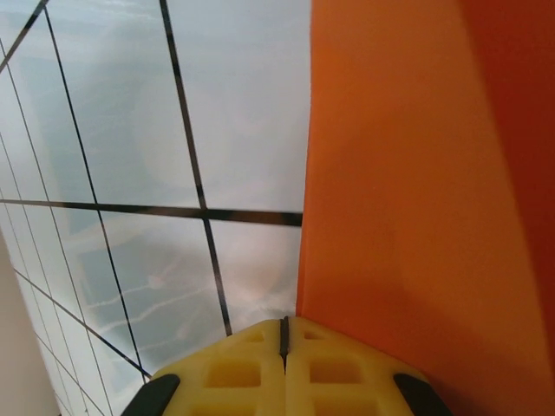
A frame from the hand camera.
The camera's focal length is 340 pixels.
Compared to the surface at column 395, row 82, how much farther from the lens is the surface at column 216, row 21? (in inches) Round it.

1in

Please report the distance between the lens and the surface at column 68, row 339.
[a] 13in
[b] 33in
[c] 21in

a

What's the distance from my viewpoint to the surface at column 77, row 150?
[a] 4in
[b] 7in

b

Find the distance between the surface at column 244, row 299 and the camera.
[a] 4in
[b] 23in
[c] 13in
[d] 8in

a

